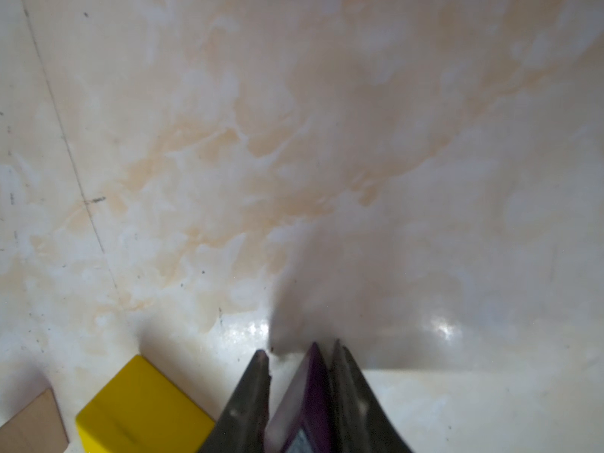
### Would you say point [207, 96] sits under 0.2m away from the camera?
Yes.

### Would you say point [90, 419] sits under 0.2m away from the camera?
Yes.

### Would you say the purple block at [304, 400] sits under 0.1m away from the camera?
Yes.

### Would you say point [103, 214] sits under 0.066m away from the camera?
No.

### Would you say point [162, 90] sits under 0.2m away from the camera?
Yes.

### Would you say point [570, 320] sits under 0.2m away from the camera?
Yes.

